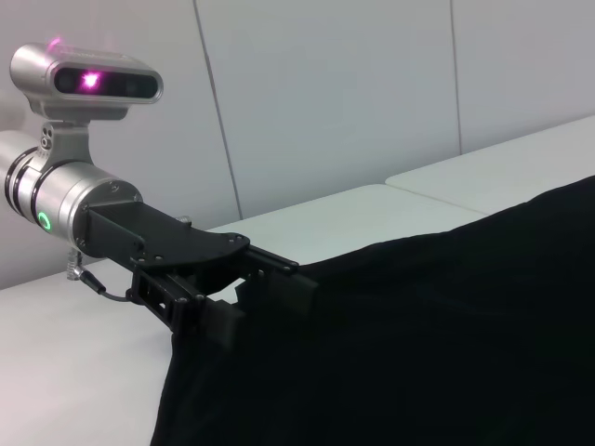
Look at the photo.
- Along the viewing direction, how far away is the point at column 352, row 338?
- Roughly 0.416 m.
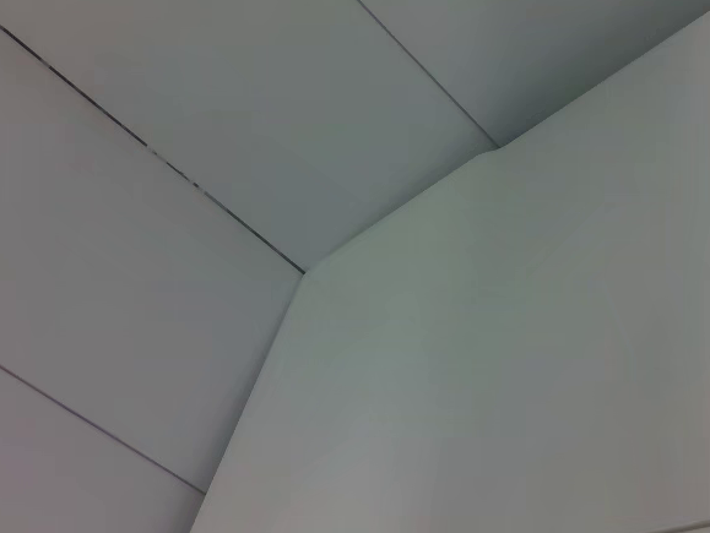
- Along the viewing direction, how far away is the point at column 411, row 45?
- Roughly 0.944 m.
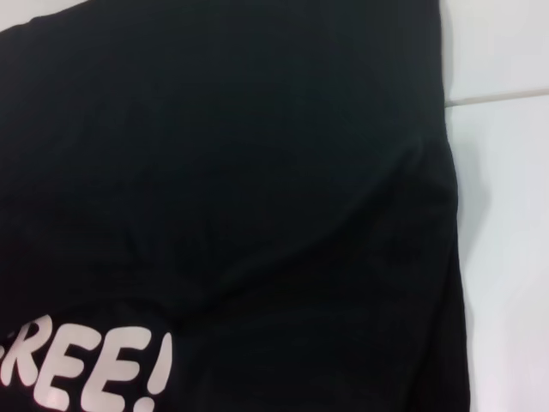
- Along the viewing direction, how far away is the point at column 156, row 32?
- Roughly 0.475 m.
